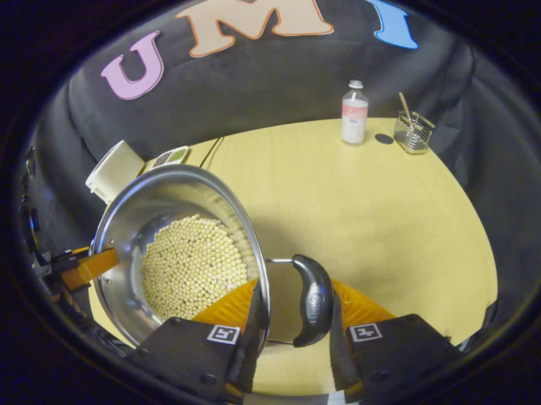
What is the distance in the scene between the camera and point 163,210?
226mm

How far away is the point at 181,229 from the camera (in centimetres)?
22.6

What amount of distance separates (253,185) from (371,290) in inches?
12.83

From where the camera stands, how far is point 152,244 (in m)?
0.224

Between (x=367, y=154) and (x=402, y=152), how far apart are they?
11.0 centimetres

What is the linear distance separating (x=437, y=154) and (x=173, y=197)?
3.181 ft

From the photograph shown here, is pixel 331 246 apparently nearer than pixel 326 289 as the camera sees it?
No

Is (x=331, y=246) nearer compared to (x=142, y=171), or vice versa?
(x=331, y=246)

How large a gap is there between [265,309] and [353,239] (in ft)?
0.733

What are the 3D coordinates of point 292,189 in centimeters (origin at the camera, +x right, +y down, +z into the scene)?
(4.5, -2.9, 36.5)

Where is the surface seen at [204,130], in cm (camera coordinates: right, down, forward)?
(-22.2, -26.7, 52.7)

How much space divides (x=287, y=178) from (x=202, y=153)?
308 mm

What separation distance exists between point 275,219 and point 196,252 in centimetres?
16.5

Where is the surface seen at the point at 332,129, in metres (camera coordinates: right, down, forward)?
(0.178, -0.252, 0.476)

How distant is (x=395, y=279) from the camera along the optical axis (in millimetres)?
212

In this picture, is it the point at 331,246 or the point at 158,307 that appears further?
the point at 331,246

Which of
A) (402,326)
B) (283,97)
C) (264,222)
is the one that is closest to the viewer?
(402,326)

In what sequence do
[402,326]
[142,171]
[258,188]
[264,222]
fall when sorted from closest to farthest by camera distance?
[402,326], [264,222], [258,188], [142,171]

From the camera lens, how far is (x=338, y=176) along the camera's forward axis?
1.183ft

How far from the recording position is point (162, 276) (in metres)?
0.198

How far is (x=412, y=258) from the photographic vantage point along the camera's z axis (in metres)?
0.223

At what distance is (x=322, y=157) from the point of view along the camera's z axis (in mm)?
407

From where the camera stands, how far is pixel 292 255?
0.280 m
